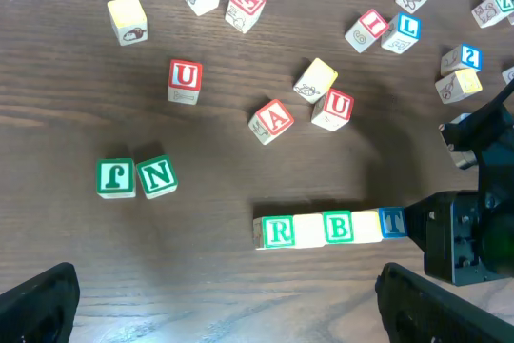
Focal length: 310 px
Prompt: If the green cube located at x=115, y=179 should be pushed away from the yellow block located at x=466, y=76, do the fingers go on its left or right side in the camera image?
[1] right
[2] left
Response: 1

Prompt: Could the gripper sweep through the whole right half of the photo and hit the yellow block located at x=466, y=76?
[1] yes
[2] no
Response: 1

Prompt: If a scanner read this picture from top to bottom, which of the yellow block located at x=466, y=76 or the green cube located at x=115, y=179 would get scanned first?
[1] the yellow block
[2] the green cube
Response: 1

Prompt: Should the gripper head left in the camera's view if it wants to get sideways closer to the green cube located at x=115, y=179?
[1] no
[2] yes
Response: 2

